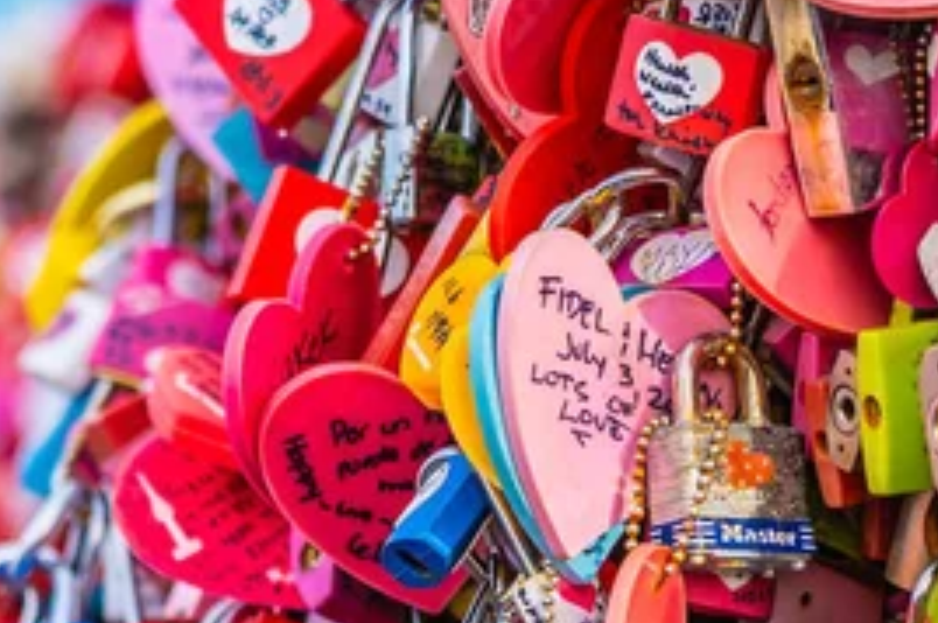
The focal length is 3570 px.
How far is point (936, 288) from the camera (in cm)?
85.4
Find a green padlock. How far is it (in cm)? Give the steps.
Pixel: (897, 404)
Edges: (890, 495), (901, 323)
Span in pixels = sqrt((901 - 890)**2 + (495 - 323)**2) = 172 px
Real span ~ 4.1 cm
Depth = focal length * real span / span in pixels = 3570 * 4.1 / 172 = 85.1 cm
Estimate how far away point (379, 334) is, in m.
0.984
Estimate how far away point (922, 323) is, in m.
0.856
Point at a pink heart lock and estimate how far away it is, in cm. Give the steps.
Pixel: (582, 383)
Edges: (575, 568), (589, 243)
Span in pixels = sqrt((589 - 575)**2 + (568 - 243)**2) = 325 px
Real span ~ 8.0 cm
Depth = focal length * real span / span in pixels = 3570 * 8.0 / 325 = 87.9 cm
